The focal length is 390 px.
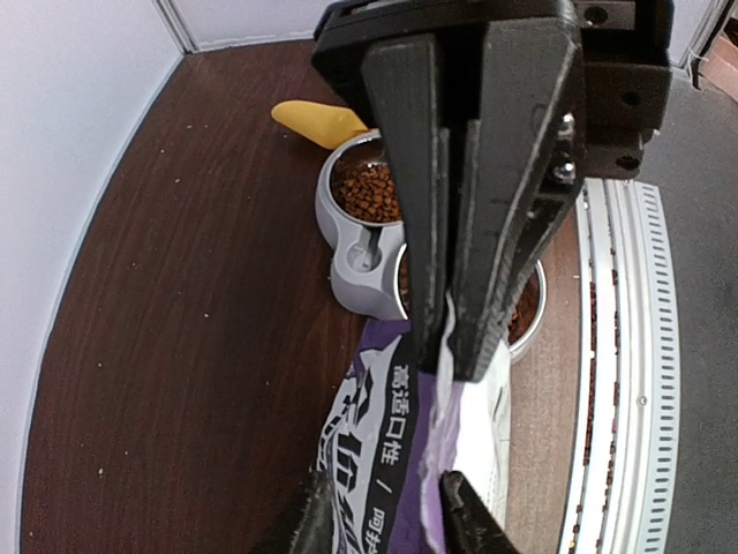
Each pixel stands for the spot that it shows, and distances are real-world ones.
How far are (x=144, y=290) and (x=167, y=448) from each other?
204mm

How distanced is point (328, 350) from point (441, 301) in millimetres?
323

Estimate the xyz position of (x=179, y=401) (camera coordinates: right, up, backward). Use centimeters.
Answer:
(-22.5, -12.6, -38.8)

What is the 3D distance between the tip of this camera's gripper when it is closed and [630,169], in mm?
122

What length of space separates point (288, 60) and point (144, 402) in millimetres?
567

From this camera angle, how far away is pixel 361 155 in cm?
42.9

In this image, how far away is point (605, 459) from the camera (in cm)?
31.8

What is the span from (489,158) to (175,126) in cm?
64.8

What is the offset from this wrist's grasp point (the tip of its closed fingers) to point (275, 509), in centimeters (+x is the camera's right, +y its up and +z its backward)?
(-10.5, -16.8, -24.5)

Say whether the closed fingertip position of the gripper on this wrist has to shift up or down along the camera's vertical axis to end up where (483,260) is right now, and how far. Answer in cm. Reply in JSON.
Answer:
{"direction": "up", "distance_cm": 5.9}

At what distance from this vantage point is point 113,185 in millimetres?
524

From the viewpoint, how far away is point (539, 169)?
7.1 cm

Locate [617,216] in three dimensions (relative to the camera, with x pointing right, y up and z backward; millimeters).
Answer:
(291, 88, -407)

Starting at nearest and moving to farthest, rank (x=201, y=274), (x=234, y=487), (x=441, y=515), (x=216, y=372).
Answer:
(x=441, y=515) → (x=234, y=487) → (x=216, y=372) → (x=201, y=274)

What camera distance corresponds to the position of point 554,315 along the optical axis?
0.38 metres

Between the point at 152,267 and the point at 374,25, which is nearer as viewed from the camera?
the point at 374,25

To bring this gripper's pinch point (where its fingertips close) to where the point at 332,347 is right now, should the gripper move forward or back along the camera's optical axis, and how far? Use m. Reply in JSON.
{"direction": "forward", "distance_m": 0.300}

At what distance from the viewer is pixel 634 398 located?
1.096 ft

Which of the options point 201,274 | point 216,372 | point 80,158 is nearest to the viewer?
point 216,372

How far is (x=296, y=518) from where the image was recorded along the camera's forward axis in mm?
71

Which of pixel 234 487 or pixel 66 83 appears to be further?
pixel 66 83

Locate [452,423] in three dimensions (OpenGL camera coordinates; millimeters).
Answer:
(16, -30, -81)

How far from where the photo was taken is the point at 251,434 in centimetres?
36.8

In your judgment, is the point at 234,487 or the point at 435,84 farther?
the point at 234,487

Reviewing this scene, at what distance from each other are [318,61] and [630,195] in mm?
469

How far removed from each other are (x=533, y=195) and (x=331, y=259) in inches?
14.31

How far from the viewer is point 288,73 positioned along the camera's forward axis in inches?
21.99
